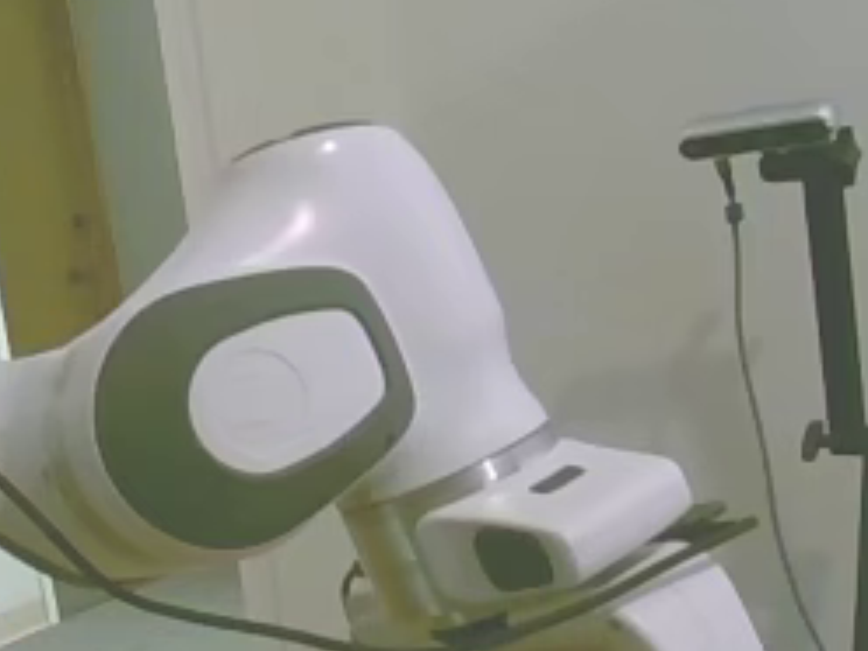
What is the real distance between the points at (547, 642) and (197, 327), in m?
0.172
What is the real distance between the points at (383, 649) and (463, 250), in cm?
17.7
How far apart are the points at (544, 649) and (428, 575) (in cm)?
5.1
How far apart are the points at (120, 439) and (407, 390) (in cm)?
10.0
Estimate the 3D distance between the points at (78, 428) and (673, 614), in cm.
20.1
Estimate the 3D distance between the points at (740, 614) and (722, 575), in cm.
1.4
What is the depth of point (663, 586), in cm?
45.0
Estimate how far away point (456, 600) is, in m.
0.488
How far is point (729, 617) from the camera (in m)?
0.456
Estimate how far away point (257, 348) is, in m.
0.434
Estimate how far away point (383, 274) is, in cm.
47.3
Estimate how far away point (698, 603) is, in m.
0.452
